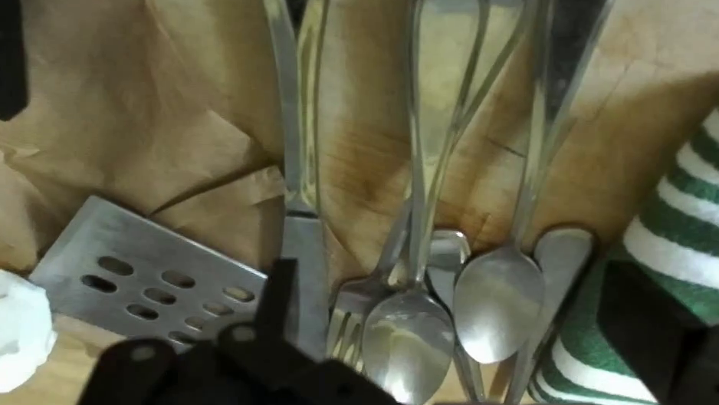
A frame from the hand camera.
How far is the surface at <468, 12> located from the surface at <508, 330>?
13.3 centimetres
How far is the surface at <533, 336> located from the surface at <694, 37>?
13.2 centimetres
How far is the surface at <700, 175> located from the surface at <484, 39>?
7.8 centimetres
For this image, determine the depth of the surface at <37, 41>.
18.6 centimetres
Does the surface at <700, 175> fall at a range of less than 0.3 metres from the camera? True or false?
True
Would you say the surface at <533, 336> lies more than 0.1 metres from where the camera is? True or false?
True
